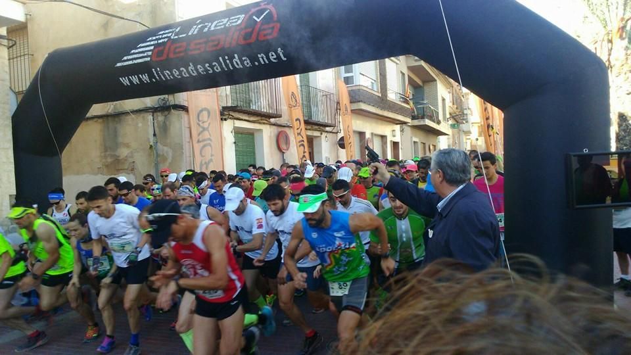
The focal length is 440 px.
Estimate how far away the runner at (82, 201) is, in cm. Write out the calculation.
Opposite edges: (82, 190), (84, 215)
True size ≈ 36.2 cm
Size in the image = √((84 - 82)² + (215 - 190)²) = 25 px
Depth = focal length · true size / size in the image = 440 · 36.2 / 25 = 637.1 cm
